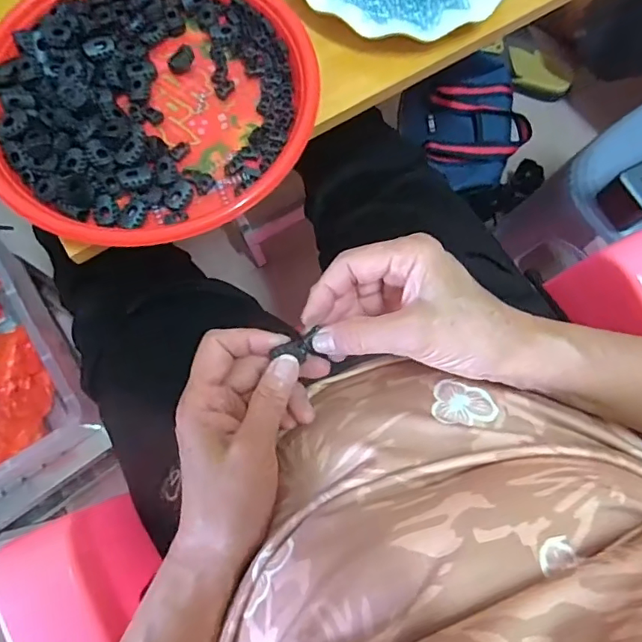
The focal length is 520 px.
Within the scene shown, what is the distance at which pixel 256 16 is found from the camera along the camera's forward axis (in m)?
0.39

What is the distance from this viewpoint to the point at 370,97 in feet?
1.34

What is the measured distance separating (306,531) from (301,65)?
0.31m

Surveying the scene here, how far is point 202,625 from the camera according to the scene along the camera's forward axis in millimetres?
277

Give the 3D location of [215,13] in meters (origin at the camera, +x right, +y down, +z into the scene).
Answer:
(-0.083, -0.242, 0.402)

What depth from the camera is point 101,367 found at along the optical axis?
0.50m

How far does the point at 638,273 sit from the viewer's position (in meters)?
0.36

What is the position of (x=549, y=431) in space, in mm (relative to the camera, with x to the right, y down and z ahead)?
(133, 64, 307)

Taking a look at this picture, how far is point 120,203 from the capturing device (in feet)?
1.18

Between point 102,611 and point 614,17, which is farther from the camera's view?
point 614,17

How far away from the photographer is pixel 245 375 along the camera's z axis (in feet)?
1.04

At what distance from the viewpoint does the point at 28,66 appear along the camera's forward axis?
368 millimetres

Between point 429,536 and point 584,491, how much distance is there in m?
0.08

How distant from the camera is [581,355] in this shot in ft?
0.92

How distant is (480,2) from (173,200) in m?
0.28

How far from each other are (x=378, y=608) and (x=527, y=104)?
914 mm

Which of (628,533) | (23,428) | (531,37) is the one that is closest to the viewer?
(628,533)

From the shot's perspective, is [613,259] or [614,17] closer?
[613,259]

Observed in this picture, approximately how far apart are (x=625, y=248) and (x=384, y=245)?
0.629 feet

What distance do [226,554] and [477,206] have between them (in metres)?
0.76

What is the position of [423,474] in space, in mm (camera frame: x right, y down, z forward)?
(54, 80, 280)

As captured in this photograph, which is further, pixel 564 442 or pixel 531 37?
pixel 531 37

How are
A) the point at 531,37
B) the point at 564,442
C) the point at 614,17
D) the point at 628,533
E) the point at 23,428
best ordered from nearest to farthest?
the point at 628,533
the point at 564,442
the point at 23,428
the point at 614,17
the point at 531,37
